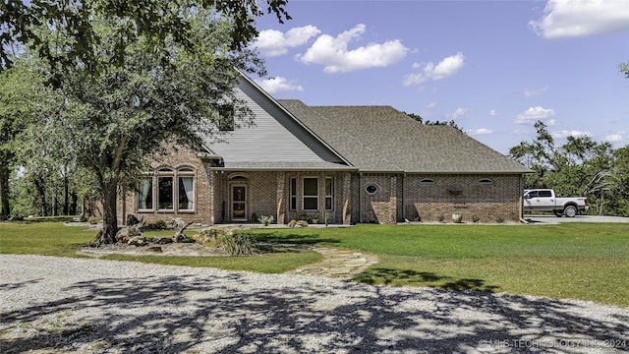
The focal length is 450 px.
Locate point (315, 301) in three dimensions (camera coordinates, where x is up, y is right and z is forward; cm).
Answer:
(-207, 2, 756)

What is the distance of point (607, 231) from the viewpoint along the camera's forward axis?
21.1 m

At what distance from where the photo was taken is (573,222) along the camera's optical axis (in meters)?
26.0

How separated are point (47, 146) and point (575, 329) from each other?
43.4 ft

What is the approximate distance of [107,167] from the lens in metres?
14.7

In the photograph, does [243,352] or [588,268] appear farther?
[588,268]

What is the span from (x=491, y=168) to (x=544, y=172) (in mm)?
22897

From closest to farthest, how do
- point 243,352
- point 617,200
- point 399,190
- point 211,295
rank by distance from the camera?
point 243,352 → point 211,295 → point 399,190 → point 617,200

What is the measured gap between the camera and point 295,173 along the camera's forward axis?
24781 mm

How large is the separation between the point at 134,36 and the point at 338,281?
19.3 ft

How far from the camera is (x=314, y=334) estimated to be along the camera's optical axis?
230 inches

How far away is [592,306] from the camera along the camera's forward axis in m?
7.13

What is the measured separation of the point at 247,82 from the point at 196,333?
2054 cm

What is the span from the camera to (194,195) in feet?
79.1

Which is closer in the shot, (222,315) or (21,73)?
(222,315)

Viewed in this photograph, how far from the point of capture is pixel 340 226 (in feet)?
75.5

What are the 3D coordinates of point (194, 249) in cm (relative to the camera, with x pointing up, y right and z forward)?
(-218, -363, 1367)

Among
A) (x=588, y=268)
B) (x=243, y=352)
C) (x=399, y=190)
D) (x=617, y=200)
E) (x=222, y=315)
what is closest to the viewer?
(x=243, y=352)

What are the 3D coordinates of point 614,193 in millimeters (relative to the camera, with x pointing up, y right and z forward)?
(-1378, 25514, 38531)

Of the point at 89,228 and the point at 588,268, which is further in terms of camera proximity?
the point at 89,228

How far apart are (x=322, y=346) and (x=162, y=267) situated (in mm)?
6690

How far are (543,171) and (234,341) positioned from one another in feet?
153

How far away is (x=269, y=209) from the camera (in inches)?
979
